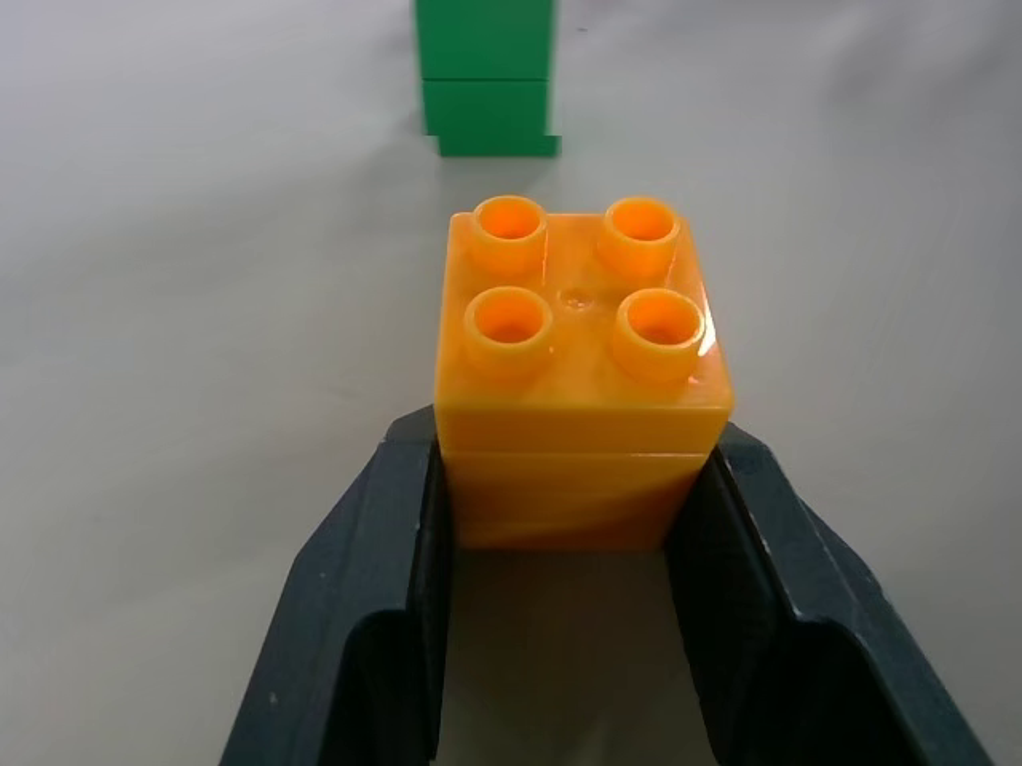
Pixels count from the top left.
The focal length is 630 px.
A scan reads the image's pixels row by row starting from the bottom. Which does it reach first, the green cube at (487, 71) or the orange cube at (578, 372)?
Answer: The orange cube
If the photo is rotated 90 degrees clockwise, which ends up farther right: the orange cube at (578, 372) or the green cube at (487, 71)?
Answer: The green cube
